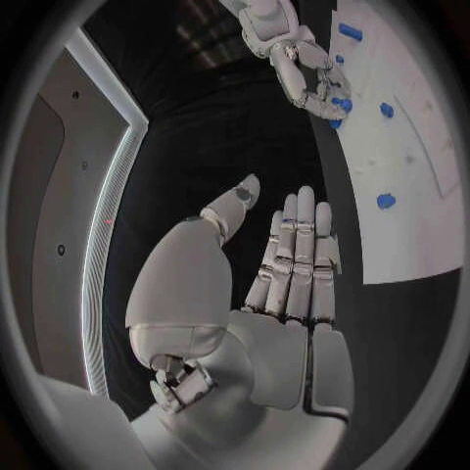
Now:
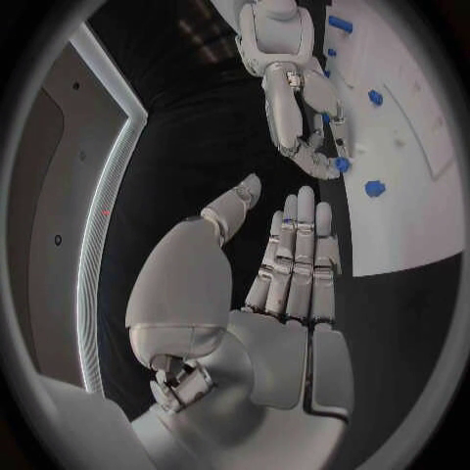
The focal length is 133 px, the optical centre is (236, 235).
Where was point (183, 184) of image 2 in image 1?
[186, 192]
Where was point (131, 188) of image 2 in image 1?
[133, 196]
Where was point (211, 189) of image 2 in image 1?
[215, 196]
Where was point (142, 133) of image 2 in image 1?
[143, 141]
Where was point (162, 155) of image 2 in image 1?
[163, 162]
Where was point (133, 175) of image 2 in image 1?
[135, 184]
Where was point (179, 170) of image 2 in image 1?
[181, 178]
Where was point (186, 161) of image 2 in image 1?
[188, 168]
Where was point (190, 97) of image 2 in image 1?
[190, 103]
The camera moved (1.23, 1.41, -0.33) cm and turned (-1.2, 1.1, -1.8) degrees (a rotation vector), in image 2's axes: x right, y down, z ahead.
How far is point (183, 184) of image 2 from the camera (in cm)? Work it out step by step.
Same point in image 1: (186, 192)
Lens distortion: too large to triangulate
Depth by eye ≈ 87.2 cm
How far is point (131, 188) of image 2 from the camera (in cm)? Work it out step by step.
Same point in image 1: (133, 196)
Lens distortion: too large to triangulate
Depth by eye ≈ 108.7 cm
